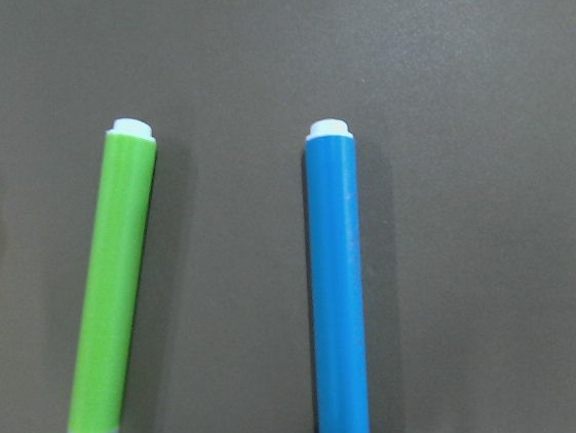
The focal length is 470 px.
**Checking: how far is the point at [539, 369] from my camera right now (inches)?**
5.9 in

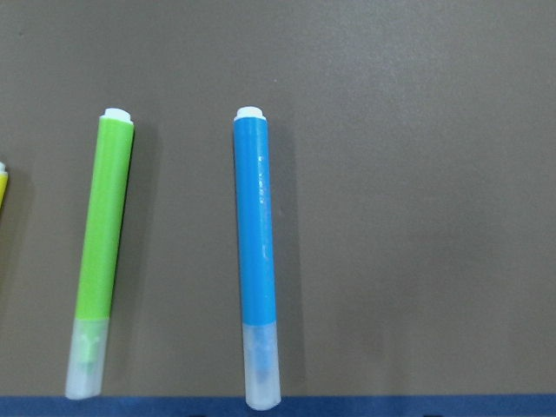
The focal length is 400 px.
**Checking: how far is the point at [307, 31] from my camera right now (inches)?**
7.7 in

